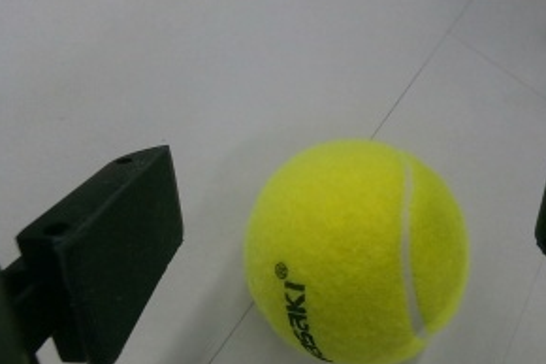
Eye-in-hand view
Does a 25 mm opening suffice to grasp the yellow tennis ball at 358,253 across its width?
No
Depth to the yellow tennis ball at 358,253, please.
0.094 m
